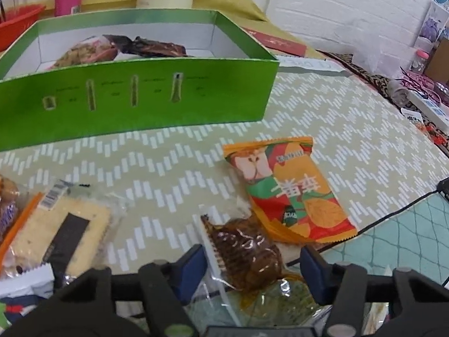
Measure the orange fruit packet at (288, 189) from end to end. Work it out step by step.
Actual size ≈ 8.7 cm
Edges: (264, 140), (316, 245)
Size in the image = √((316 - 264)² + (245 - 140)²) = 117 px
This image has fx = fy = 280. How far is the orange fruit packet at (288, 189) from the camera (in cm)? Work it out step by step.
Depth = focal length · actual size / size in the image = 280 · 8.7 / 117 = 20.8 cm
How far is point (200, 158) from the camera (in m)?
0.222
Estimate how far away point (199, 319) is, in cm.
13.5
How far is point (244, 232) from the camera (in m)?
0.154
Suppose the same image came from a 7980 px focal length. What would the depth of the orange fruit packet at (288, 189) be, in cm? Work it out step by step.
Depth = focal length · actual size / size in the image = 7980 · 8.7 / 117 = 593.4 cm
